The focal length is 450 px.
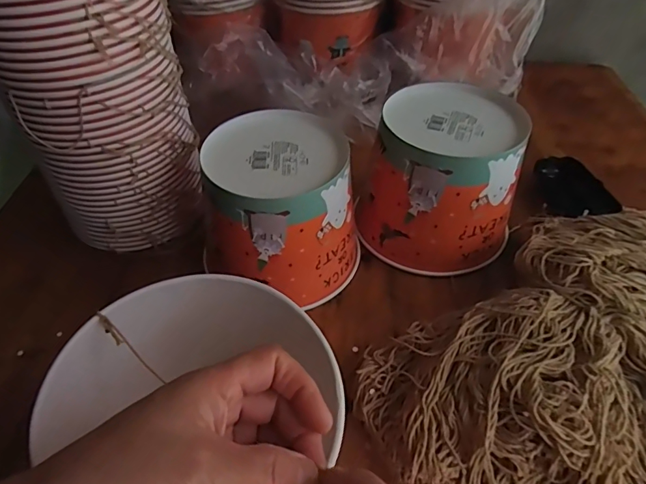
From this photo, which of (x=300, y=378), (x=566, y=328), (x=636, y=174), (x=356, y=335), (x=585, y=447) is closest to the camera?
(x=300, y=378)

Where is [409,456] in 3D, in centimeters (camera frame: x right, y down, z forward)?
(6.0, 15.1, 32.3)

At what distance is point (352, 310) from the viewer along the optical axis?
1.437ft

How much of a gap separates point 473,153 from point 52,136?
1.177 ft

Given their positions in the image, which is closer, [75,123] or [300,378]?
[300,378]

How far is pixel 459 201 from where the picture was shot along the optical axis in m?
0.409

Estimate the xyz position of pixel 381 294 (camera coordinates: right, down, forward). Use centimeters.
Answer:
(5.6, 5.1, 44.9)

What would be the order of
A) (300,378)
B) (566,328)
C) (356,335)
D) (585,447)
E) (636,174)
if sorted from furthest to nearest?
(636,174)
(356,335)
(566,328)
(585,447)
(300,378)

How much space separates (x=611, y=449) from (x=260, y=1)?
0.612 meters

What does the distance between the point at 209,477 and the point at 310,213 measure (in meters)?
0.230

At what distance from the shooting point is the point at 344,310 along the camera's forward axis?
0.439m

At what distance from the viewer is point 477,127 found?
1.395 feet

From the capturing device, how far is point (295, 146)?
15.90 inches

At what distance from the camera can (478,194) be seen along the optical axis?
40.7 centimetres

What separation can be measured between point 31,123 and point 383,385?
0.361m

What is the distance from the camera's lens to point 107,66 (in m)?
0.337

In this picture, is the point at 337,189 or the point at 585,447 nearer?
the point at 585,447

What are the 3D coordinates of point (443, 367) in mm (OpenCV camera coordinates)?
(89, 94, 346)

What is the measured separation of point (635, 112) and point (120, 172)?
671mm

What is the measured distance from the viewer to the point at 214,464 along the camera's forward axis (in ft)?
0.573

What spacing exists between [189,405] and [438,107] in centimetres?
36.3

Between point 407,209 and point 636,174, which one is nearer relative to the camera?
point 407,209

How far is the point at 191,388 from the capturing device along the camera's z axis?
195 mm
